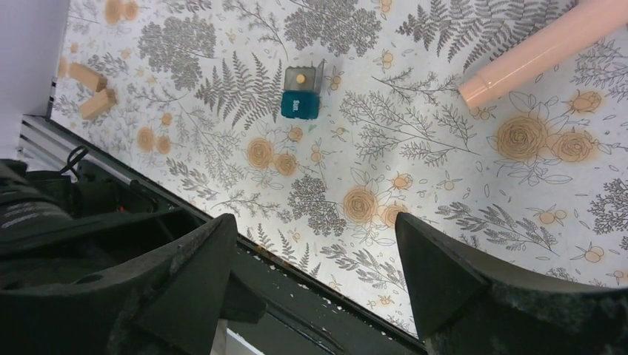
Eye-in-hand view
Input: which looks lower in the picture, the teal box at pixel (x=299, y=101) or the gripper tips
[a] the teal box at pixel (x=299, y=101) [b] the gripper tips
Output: [b] the gripper tips
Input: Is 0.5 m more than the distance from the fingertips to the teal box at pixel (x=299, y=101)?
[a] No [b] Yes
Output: [b] Yes
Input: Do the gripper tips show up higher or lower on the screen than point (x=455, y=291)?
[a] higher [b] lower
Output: [a] higher
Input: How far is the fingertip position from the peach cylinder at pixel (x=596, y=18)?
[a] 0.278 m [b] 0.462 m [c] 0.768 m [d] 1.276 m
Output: [a] 0.278 m
